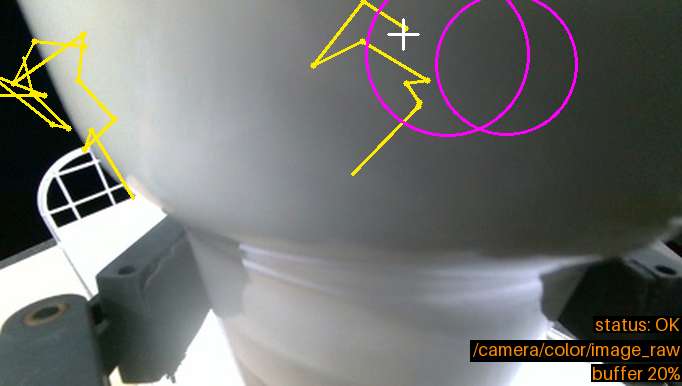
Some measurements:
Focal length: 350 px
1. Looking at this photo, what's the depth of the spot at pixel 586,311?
approximately 73 millimeters
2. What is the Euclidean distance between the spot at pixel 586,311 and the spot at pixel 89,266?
approximately 259 millimeters
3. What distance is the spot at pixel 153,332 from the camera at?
approximately 67 millimeters
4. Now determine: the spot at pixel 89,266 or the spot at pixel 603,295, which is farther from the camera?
the spot at pixel 89,266
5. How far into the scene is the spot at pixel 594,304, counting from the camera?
approximately 72 millimeters
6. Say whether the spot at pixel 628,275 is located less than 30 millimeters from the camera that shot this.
no
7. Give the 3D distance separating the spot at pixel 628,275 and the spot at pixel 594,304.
approximately 10 millimeters
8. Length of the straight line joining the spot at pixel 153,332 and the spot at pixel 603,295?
approximately 90 millimeters
